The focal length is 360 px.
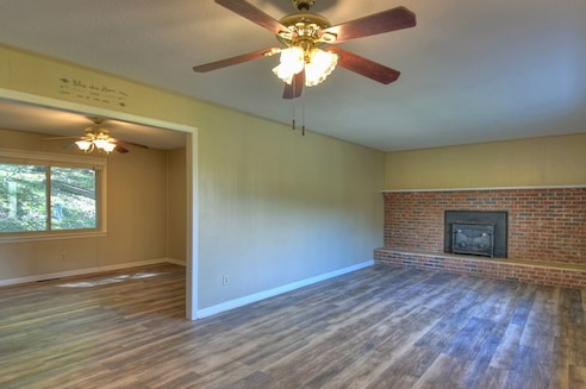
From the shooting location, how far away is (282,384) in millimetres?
2622

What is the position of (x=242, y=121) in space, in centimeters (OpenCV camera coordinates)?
(-64, -93, 461)

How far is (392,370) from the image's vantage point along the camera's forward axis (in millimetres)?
2806

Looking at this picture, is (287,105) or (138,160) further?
(138,160)

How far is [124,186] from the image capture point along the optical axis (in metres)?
7.21

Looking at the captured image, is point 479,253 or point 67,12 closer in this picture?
point 67,12

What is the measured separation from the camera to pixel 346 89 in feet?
11.9

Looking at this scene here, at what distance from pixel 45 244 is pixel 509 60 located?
698cm

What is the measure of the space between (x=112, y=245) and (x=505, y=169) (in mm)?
7407

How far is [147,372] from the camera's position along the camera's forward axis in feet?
9.27

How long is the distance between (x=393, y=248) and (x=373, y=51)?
5.55 m

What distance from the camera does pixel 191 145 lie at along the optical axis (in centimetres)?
406

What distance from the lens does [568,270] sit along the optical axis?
17.4 feet

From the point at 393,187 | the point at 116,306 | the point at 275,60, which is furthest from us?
the point at 393,187

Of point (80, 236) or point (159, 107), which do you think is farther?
point (80, 236)

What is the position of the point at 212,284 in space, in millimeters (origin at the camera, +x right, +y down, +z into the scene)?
(-927, 1050, 4250)

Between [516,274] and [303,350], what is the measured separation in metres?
4.34

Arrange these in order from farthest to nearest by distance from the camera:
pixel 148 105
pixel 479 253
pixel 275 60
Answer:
1. pixel 479 253
2. pixel 148 105
3. pixel 275 60

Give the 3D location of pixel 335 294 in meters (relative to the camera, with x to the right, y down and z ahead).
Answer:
(0.60, 1.40, 5.05)

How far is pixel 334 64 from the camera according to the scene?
6.49 ft

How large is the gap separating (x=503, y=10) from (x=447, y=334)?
2.88 metres

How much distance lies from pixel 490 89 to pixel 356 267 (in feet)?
13.8

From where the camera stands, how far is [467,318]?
4001 millimetres
